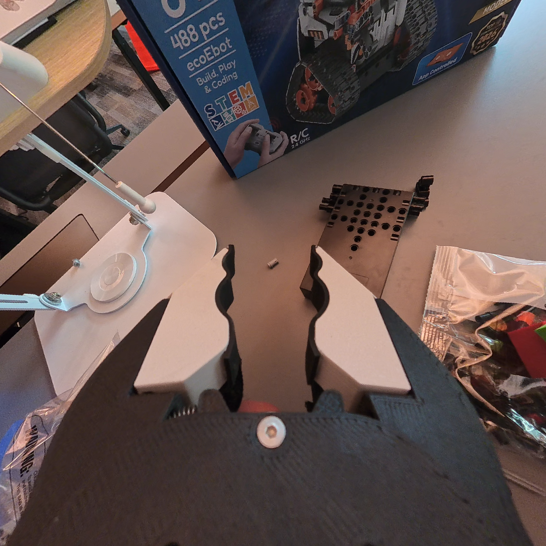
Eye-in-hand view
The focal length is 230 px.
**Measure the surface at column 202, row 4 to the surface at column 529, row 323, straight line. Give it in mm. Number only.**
288

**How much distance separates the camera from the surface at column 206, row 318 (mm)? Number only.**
82

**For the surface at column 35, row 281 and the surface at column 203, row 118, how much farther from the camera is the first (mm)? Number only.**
114

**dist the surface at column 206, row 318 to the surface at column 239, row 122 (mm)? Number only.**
216

